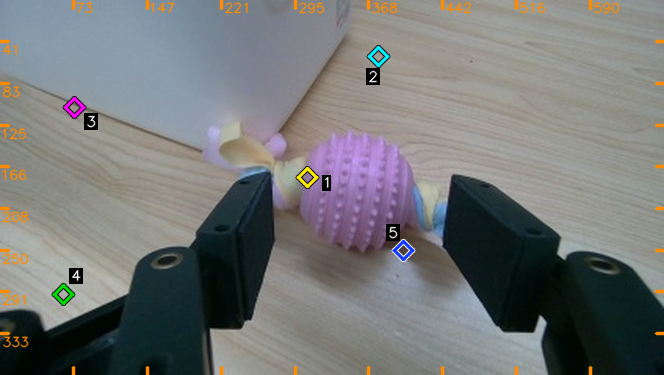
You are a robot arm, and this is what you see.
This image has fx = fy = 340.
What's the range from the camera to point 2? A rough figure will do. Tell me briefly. Roughly 26 centimetres from the viewpoint.
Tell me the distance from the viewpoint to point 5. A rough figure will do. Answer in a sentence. I'd say 18 centimetres.
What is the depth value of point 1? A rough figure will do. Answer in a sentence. Its depth is about 16 centimetres.
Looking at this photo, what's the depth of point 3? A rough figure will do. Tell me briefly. Roughly 24 centimetres from the viewpoint.
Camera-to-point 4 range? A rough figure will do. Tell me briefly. Roughly 17 centimetres from the viewpoint.
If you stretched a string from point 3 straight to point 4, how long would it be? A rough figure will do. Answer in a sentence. It's about 14 centimetres.
